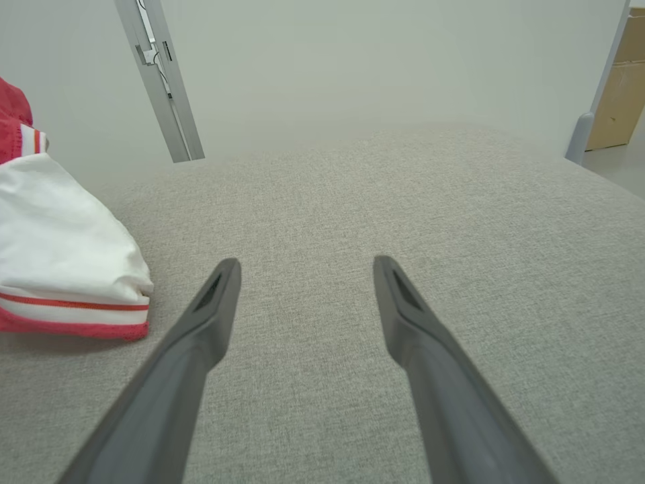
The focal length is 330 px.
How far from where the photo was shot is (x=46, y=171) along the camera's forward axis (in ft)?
0.656

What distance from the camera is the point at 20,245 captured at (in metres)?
0.178

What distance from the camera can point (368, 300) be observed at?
8.96 inches

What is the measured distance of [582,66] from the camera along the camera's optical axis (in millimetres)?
796

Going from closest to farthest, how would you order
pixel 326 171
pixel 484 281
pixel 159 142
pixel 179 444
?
1. pixel 179 444
2. pixel 484 281
3. pixel 326 171
4. pixel 159 142

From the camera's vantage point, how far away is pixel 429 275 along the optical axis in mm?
244

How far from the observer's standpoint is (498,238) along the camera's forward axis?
10.81 inches

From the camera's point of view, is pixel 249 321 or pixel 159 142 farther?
pixel 159 142

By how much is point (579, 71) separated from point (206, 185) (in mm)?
913

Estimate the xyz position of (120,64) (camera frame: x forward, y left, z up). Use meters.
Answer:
(0.623, 0.405, 0.356)

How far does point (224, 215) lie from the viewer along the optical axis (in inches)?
12.32

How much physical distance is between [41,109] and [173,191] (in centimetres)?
54.7

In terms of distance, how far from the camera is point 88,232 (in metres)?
0.205

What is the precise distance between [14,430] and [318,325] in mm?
186

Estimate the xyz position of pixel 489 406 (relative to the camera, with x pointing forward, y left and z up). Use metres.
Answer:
(0.064, -0.031, -0.031)

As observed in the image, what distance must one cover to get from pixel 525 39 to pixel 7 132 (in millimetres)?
919

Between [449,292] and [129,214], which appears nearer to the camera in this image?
[449,292]

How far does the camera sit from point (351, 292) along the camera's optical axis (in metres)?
0.234

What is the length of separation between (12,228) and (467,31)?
0.841 m

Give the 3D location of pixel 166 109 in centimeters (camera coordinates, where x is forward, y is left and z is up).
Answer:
(68.8, 33.8, 28.8)

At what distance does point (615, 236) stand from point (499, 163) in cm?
13.9

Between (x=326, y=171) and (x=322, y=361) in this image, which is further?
(x=326, y=171)

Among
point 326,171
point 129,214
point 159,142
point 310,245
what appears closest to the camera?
point 310,245
